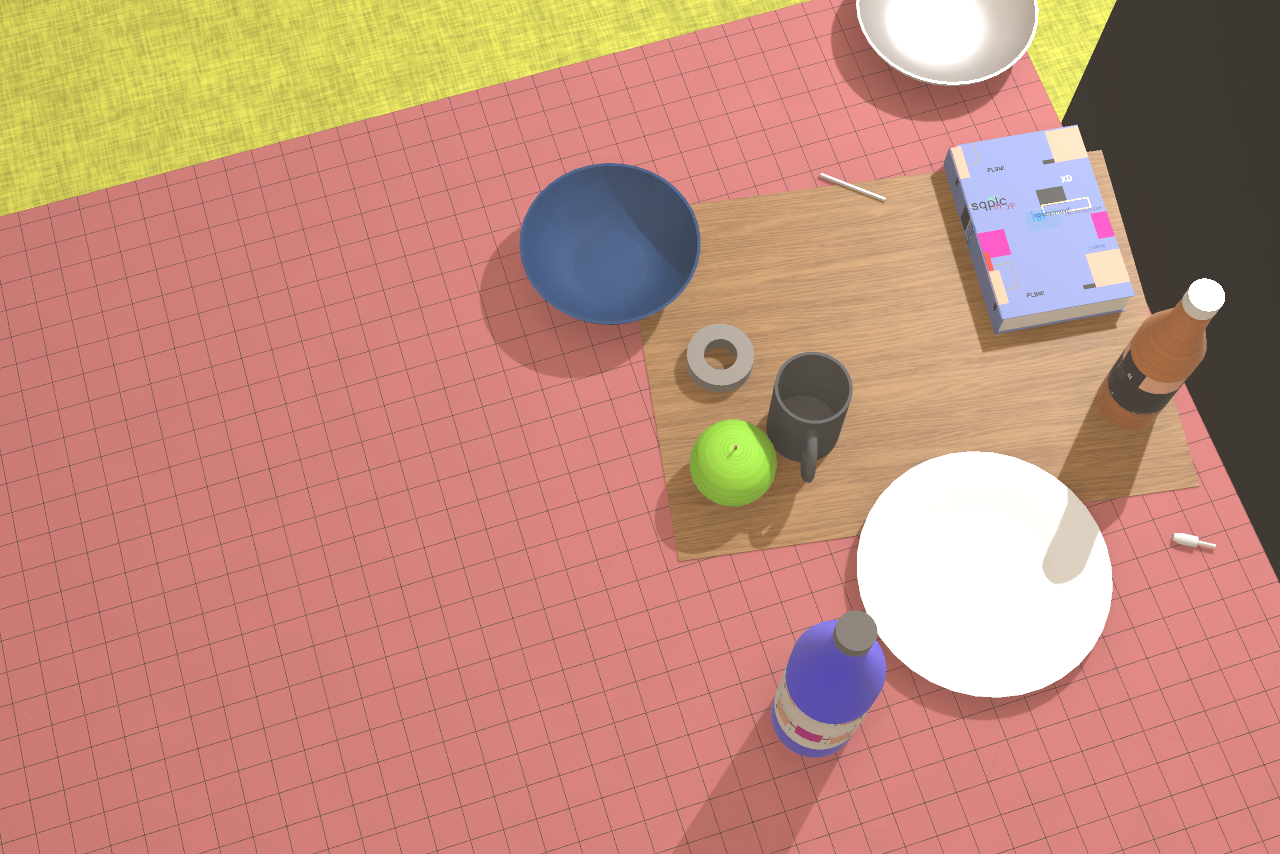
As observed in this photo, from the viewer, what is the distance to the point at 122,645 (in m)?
1.48

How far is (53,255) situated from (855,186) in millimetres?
801

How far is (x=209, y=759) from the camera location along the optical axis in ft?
4.74

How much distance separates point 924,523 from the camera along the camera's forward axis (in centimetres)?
151.9

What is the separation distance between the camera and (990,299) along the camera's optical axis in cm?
158.8

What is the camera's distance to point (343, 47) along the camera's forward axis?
2.43 metres

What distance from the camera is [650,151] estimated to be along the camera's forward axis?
5.479 feet

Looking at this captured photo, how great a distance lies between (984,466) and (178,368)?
773mm

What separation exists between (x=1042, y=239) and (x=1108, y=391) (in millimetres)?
167

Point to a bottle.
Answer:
[829, 685]

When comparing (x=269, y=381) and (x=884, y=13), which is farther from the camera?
(x=884, y=13)

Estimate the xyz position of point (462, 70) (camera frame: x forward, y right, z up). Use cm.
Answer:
(241.9, -26.2, 52.6)

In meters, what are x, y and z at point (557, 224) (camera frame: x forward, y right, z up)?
(1.615, -0.081, 0.199)

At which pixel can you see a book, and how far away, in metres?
(1037,229), 1.598 metres

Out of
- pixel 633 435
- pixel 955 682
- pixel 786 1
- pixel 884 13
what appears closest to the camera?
pixel 955 682

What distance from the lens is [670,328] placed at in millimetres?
1596

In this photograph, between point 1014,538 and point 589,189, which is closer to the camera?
point 1014,538

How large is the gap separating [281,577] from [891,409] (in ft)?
1.94

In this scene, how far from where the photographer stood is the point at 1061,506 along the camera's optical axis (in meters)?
1.52
